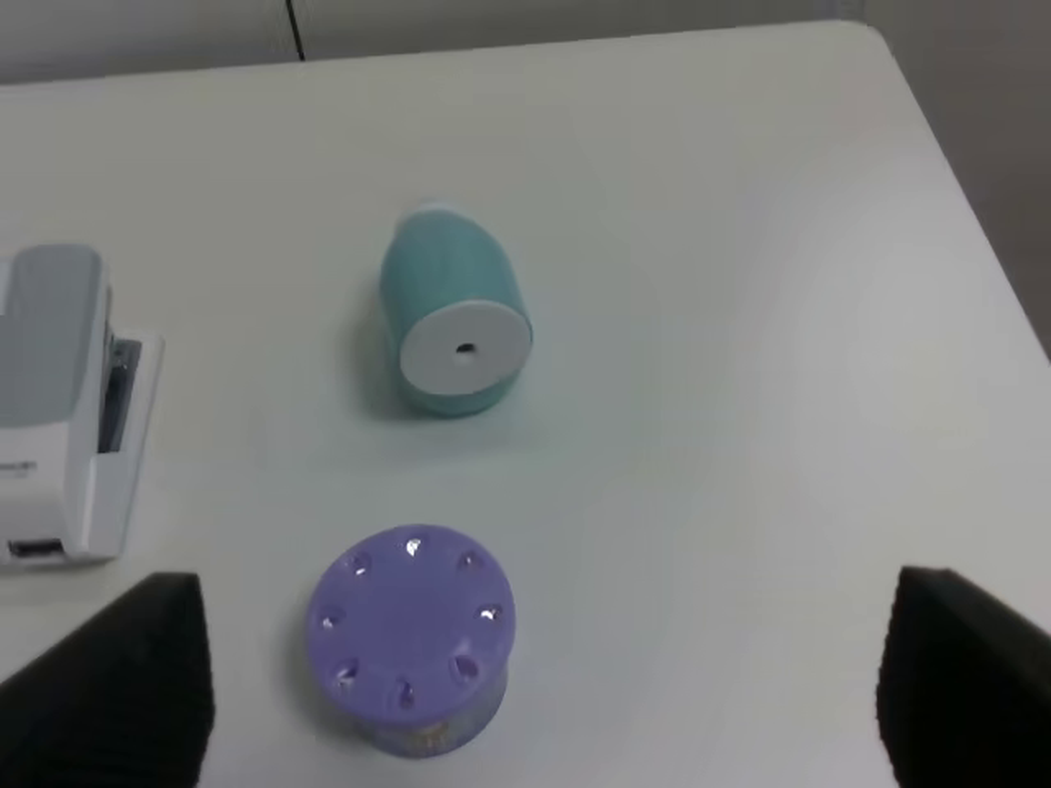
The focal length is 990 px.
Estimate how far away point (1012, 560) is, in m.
0.420
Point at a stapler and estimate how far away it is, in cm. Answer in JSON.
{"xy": [59, 403], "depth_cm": 40.8}
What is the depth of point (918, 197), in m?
0.563
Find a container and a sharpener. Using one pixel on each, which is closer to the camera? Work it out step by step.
Container: at (413, 639), depth ≈ 35.2 cm
Sharpener: at (454, 330), depth ≈ 41.8 cm
Compare the depths: 35.2 < 41.8
Answer: container
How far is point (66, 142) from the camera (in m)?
0.638
